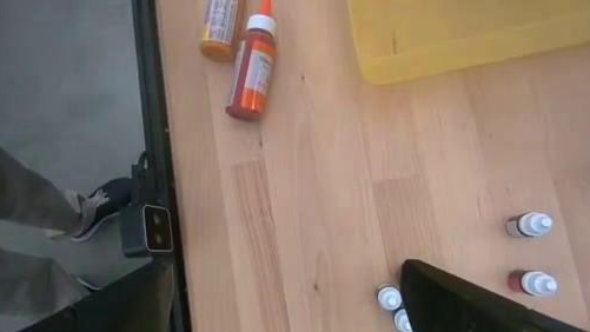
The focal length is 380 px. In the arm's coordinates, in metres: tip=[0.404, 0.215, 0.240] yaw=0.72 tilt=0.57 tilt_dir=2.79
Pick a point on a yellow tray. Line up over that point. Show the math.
Yellow tray: at (419, 37)
Where the gripper would land: (349, 266)
Gap right in the image ≈ 0.068 m
Gap up in the image ≈ 0.208 m
Image right, in the arm's axes = (cos(yaw), sin(yaw)) = (cos(0.72), sin(0.72)) = (0.752, 0.659)
Image up, in the arm's axes = (-sin(yaw), cos(yaw)) = (-0.659, 0.752)
Move = gap right × image right + gap up × image up = 0.068 × (0.752, 0.659) + 0.208 × (-0.659, 0.752) = (-0.086, 0.201) m
New position = tip + move = (0.404, 0.215) + (-0.086, 0.201) = (0.318, 0.416) m
Distance to move = √((-0.086)² + 0.201²) = 0.219 m
Already lined up (within 0.02 m)? 0.219 ≥ 0.02, so no
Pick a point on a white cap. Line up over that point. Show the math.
White cap: at (539, 284)
Where the gripper would land: (349, 266)
Gap right in the image ≈ 0.135 m
Gap up in the image ≈ -0.010 m
Image right, in the arm's axes = (cos(yaw), sin(yaw)) = (cos(0.72), sin(0.72)) = (0.752, 0.659)
Image up, in the arm's axes = (-sin(yaw), cos(yaw)) = (-0.659, 0.752)
Move = gap right × image right + gap up × image up = 0.135 × (0.752, 0.659) + (-0.010) × (-0.659, 0.752) = (0.108, 0.081) m
New position = tip + move = (0.404, 0.215) + (0.108, 0.081) = (0.512, 0.296) m
Distance to move = √(0.108² + 0.081²) = 0.135 m
Already lined up (within 0.02 m)? 0.135 ≥ 0.02, so no
